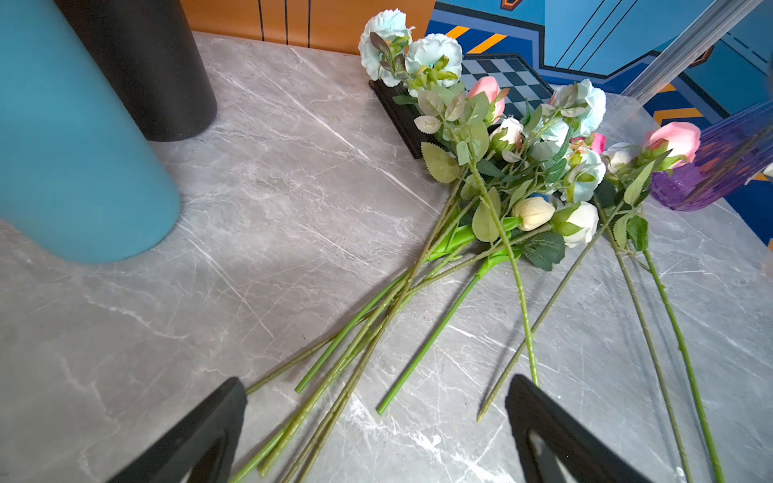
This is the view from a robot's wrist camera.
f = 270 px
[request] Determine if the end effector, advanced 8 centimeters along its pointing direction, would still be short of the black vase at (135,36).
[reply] Yes
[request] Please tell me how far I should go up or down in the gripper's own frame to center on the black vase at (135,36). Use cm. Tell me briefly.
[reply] Offset is 12.5 centimeters up.
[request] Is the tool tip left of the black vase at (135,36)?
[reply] No
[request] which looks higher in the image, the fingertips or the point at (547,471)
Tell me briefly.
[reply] The fingertips are higher in the image.
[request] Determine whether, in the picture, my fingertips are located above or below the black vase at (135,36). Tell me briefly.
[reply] In the picture, the fingertips are below the black vase at (135,36).
